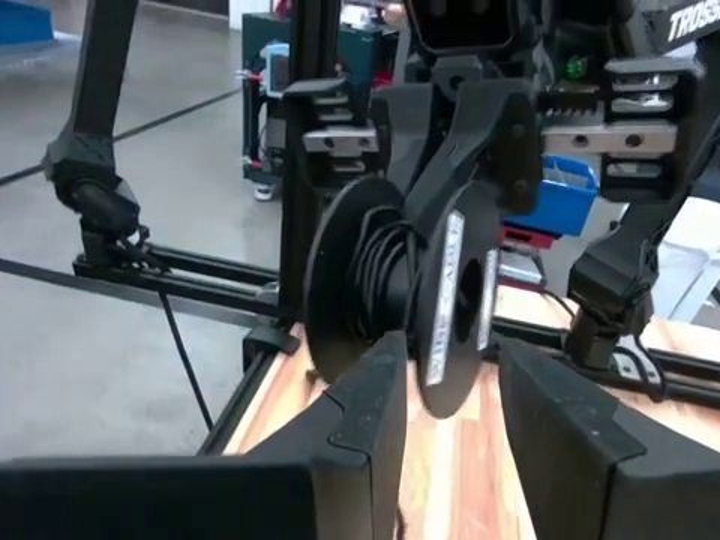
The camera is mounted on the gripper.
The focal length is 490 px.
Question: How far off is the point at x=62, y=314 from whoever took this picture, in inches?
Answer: ~66.6in.

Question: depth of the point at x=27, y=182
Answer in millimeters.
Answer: ~2470mm.

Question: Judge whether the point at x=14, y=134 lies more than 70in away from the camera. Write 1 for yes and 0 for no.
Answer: 1

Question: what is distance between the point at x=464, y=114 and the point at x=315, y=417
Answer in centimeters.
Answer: ~14.9cm.

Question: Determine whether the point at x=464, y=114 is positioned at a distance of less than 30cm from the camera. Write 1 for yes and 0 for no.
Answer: 1

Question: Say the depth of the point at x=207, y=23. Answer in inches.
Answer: ~227.3in.

